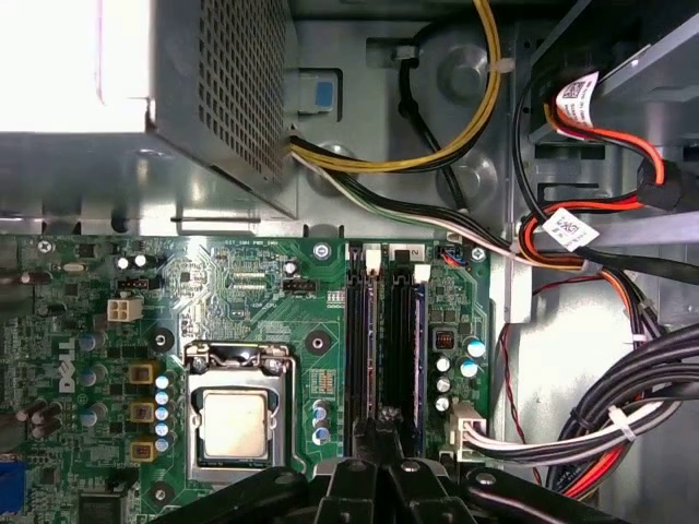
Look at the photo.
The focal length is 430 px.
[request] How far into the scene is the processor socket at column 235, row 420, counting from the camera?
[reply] Close to 20.0 centimetres.
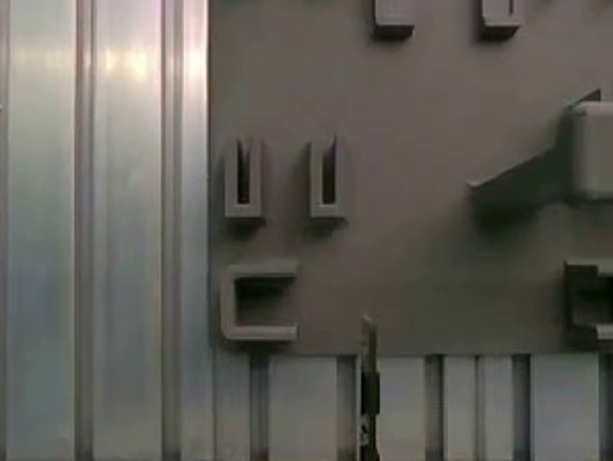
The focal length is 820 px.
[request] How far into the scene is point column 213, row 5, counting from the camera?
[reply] Close to 37.1 centimetres.
